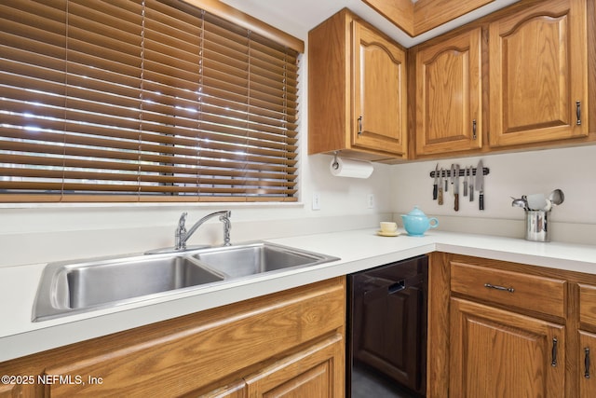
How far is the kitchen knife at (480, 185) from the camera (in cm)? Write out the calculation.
Edge pixels: (480, 159), (480, 210)
True size across the view ≈ 32.9 cm
Size in the image = 210 − 159 = 51 px
Focal length ≈ 280 px
Distance = focal length × true size / size in the image = 280 × 32.9 / 51 = 180.6 cm
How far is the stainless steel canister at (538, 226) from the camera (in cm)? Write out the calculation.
Edge pixels: (537, 210), (537, 241)
True size across the view ≈ 17.0 cm
Size in the image = 241 − 210 = 31 px
Distance = focal length × true size / size in the image = 280 × 17.0 / 31 = 153.5 cm
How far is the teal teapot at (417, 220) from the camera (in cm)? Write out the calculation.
Edge pixels: (407, 234), (436, 217)
True size across the view ≈ 19.6 cm
Size in the image = √((436 − 407)² + (234 − 217)²) = 34 px
Distance = focal length × true size / size in the image = 280 × 19.6 / 34 = 161.4 cm
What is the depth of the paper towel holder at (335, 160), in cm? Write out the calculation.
Edge pixels: (335, 151), (335, 170)
True size across the view ≈ 11.4 cm
Size in the image = 170 − 151 = 19 px
Distance = focal length × true size / size in the image = 280 × 11.4 / 19 = 168.0 cm
